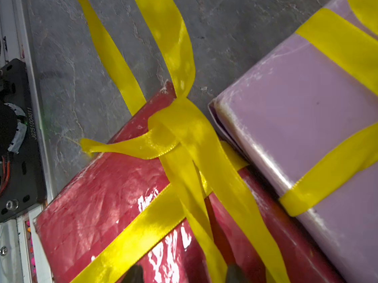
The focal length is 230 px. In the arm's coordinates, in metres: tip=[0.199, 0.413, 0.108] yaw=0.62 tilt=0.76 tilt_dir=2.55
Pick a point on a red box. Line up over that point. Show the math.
Red box: pixel (109, 200)
Where the gripper would land: (195, 269)
Offset right in the image ≈ -0.056 m
Offset up in the image ≈ 0.032 m
Image right, in the arm's axes = (cos(yaw), sin(yaw)) = (cos(0.62), sin(0.62)) = (0.814, 0.581)
Image up, in the arm's axes = (-sin(yaw), cos(yaw)) = (-0.581, 0.814)
Move = offset right × image right + offset up × image up = -0.056 × (0.814, 0.581) + 0.032 × (-0.581, 0.814) = (-0.064, -0.006) m
Goal = tip + move = (0.199, 0.413) + (-0.064, -0.006) = (0.135, 0.407) m
Distance to move = √((-0.064)² + (-0.006)²) = 0.064 m
Lined up to begin with (within 0.02 m)? 0.064 ≥ 0.02, so no
